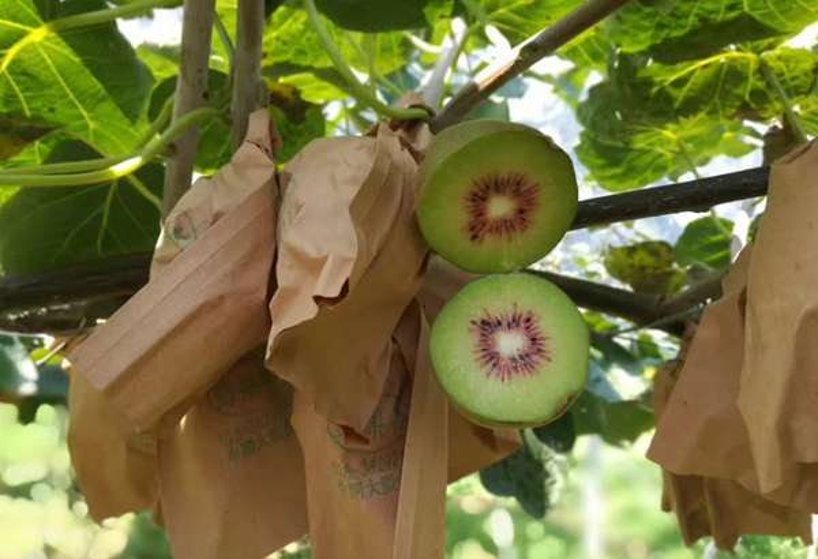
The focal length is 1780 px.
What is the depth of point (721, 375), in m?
0.617
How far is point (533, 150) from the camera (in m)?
0.568
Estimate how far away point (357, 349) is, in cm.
57.6
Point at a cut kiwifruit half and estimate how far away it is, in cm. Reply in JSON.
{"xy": [510, 351], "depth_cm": 54.7}
